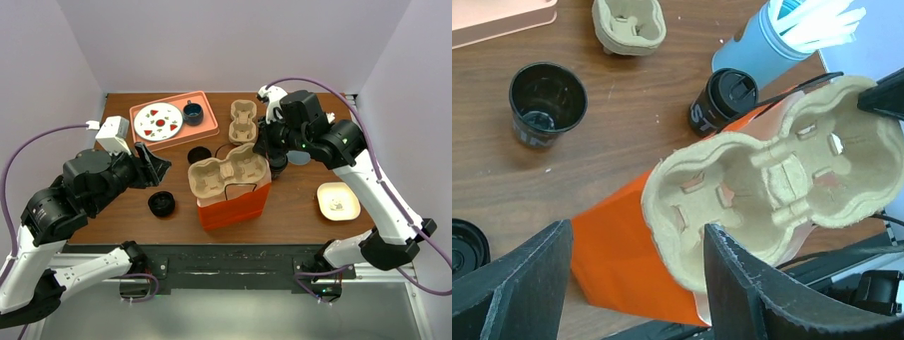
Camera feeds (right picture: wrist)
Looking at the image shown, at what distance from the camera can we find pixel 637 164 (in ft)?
1.915

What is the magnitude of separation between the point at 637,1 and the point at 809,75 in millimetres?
426

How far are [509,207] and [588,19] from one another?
0.328 meters

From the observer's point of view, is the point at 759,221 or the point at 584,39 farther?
the point at 584,39

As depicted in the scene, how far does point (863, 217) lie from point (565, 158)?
0.378m

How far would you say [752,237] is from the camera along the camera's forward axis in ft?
0.983

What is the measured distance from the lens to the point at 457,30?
478mm

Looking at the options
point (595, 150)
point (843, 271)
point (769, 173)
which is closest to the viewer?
point (769, 173)

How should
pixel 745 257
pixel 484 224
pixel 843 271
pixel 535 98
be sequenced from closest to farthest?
pixel 745 257 < pixel 484 224 < pixel 535 98 < pixel 843 271

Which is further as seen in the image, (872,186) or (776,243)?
(872,186)

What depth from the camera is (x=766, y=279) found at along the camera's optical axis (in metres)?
0.093

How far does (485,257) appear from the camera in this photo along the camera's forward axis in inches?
16.09

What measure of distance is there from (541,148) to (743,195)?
32.3 centimetres

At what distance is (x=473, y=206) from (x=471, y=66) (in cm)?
19.2

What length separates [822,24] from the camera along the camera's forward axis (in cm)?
61.5

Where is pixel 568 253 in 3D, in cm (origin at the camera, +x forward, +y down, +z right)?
(14.3, 3.1, -4.1)

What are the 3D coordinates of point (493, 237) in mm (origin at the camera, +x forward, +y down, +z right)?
(460, 82, -224)

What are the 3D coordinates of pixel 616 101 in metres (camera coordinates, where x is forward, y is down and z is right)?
(0.597, -0.106, -0.096)

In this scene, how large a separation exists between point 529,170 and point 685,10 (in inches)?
16.90

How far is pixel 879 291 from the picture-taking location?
55.8 centimetres

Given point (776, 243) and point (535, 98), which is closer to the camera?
point (776, 243)

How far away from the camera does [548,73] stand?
0.463 m

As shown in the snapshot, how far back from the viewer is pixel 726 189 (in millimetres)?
314
